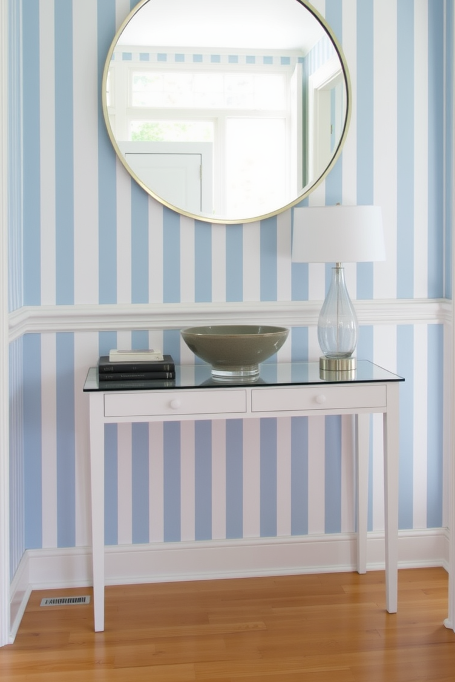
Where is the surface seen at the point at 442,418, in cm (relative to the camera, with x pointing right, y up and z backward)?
(85, -31, -306)

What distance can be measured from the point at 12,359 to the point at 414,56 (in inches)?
74.2

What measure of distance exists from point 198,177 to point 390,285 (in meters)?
0.86

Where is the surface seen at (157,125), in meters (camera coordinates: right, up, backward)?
(-0.26, 0.79, -2.79)

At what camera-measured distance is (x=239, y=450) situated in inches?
117

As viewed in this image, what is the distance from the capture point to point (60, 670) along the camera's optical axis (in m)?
2.32

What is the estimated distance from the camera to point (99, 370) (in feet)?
8.29

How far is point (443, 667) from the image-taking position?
90.9 inches

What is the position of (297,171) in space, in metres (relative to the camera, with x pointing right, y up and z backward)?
(0.27, 0.64, -2.87)

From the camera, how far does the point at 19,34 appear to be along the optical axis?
105 inches

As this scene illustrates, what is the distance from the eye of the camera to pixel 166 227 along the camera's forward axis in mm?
2856

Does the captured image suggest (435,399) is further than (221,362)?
Yes

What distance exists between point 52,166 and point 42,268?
375mm

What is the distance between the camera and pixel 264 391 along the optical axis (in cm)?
251

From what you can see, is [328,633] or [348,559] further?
[348,559]

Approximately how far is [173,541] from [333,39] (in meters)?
2.00

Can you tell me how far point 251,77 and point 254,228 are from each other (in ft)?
1.84

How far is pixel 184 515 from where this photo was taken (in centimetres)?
297

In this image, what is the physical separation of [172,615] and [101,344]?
989 mm

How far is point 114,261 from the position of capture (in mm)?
2844
